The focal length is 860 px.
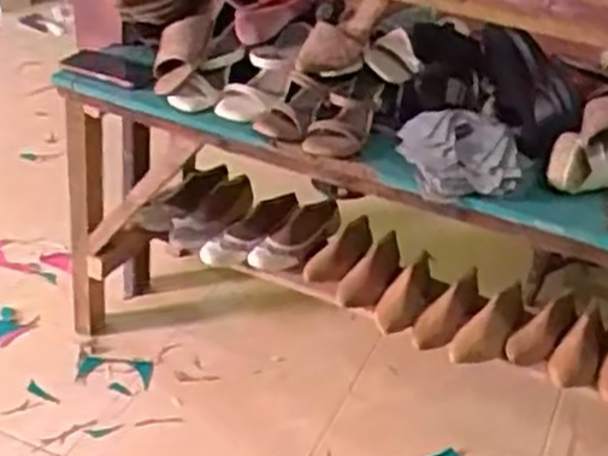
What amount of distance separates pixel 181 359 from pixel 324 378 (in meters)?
0.307

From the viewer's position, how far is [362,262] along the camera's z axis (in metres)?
1.751

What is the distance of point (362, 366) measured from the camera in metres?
1.860

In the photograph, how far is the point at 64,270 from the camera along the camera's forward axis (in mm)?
2175

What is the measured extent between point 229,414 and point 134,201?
471 millimetres

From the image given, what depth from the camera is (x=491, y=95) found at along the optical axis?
1.424 metres

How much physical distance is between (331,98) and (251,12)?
0.873 feet

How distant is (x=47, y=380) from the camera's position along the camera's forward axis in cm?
179.5

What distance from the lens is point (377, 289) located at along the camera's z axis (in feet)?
5.816

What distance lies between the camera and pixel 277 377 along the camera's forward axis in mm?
1855

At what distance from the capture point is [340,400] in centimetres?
179.1

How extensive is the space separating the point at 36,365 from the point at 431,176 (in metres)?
0.987

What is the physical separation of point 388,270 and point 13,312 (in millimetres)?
847

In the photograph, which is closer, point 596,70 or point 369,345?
point 596,70

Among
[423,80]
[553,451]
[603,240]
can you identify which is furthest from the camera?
[553,451]

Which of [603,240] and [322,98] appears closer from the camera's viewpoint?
[603,240]

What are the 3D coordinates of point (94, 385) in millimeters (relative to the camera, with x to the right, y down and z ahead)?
(-428, 323, 1785)

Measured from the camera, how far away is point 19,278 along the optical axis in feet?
6.765

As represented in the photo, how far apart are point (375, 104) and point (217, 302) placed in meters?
0.840

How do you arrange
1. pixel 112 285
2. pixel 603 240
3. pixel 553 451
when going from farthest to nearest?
pixel 112 285
pixel 553 451
pixel 603 240

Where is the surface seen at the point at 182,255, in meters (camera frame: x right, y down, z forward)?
(-0.296, 0.067, 2.117)

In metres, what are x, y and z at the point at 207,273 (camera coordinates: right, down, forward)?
(-0.236, 0.112, 2.129)

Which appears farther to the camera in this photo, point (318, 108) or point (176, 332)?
point (176, 332)
